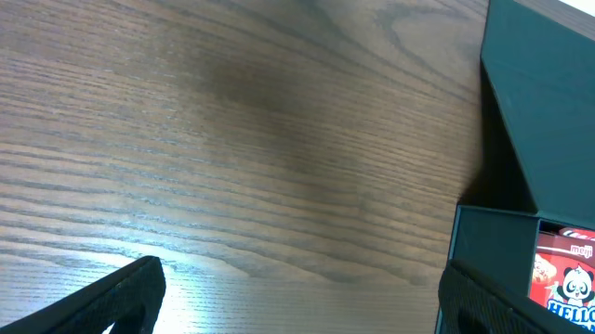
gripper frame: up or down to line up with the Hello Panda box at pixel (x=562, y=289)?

down

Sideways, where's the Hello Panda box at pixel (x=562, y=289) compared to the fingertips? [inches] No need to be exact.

8 to the right

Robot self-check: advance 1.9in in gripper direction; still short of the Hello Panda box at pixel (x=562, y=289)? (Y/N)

Y

